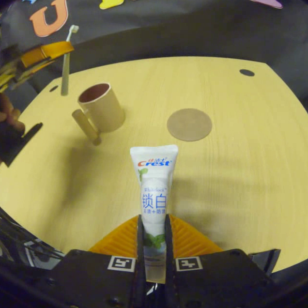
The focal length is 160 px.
Width-wise, the round coaster at column 189, row 124 comes in at 9.1 centimetres.
The camera sees the round coaster at column 189, row 124 at a depth of 29.8 centimetres.
From the viewpoint of this photo, the cup at column 101, row 106 is 26.2 centimetres away.
